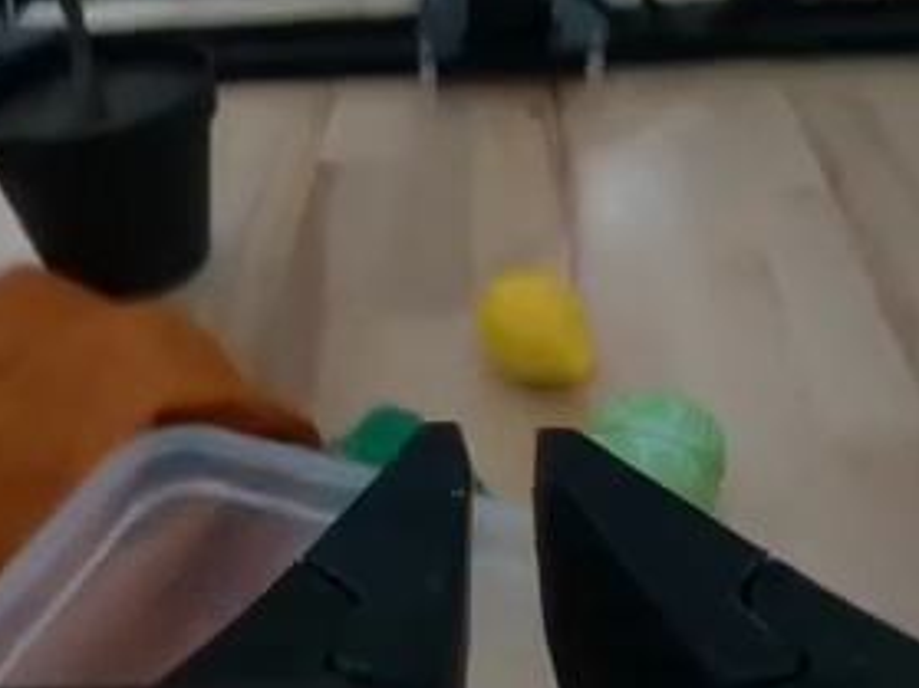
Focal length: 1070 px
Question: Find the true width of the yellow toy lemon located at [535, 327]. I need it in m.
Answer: 0.041 metres

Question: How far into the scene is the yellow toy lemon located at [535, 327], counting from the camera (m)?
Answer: 0.423 metres

